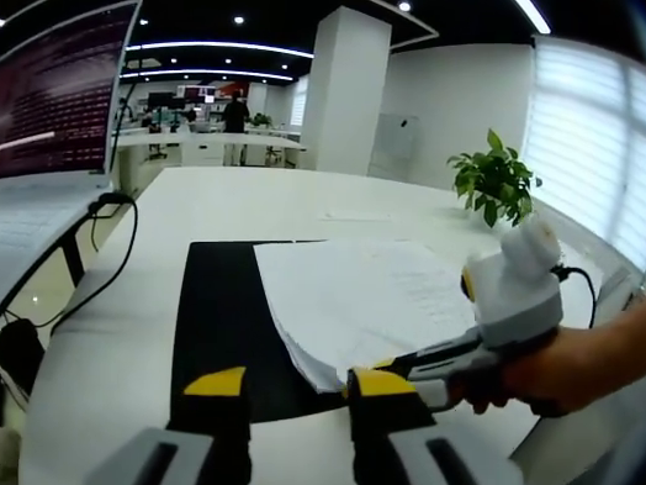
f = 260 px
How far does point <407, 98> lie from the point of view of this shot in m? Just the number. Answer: 3.21
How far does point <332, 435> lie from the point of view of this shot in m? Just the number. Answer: 0.17
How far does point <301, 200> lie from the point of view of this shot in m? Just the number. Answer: 0.72
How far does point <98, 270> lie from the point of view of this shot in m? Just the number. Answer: 0.28
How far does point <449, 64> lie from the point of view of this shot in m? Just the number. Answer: 2.48
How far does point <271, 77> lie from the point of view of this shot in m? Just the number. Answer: 5.87
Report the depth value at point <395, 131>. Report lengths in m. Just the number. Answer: 3.29
